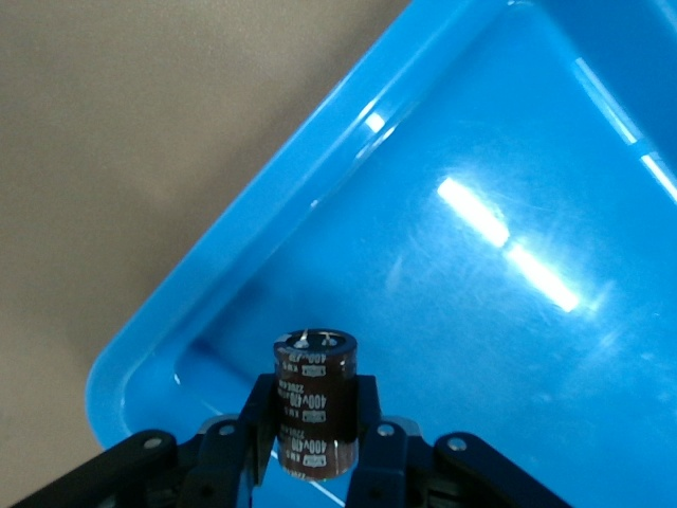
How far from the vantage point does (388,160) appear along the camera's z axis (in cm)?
16.0

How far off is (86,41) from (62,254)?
8.2 centimetres

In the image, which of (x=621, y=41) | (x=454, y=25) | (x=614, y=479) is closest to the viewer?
(x=454, y=25)

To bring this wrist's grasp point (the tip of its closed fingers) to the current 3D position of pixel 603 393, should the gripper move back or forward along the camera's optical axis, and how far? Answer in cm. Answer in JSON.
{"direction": "forward", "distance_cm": 2.8}

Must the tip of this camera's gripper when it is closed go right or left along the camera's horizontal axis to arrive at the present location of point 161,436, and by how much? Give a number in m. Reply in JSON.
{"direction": "left", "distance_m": 0.040}

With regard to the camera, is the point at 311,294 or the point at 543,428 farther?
the point at 543,428

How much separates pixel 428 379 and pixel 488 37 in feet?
0.465

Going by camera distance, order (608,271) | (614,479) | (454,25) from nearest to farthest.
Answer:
(454,25) < (608,271) < (614,479)

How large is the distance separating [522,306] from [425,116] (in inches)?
3.59

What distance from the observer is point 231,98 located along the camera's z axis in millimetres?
155

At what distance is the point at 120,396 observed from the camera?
5.86 inches

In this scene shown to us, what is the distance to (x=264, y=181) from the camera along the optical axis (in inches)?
5.11

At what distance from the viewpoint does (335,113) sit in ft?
0.412

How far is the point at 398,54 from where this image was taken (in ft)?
0.400

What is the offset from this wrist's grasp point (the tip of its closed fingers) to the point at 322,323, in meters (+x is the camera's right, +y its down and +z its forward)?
(0.002, -0.035, 0.011)

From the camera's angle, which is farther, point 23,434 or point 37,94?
point 23,434

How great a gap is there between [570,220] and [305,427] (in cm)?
13.4

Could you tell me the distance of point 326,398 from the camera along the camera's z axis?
13.2cm

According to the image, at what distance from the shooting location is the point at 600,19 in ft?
0.472

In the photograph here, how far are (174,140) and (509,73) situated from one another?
5.15 inches

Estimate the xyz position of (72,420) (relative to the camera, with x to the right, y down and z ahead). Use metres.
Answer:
(-0.123, 0.074, 0.185)

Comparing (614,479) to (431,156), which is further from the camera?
(614,479)

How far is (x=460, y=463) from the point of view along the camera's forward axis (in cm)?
10.2

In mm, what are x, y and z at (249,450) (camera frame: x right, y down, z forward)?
(-26, 54, 115)

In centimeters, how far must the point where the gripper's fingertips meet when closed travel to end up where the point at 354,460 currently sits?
2.9

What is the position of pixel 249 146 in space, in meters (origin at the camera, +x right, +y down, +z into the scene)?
(-0.036, -0.044, 0.159)

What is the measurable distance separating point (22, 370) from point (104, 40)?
0.142 meters
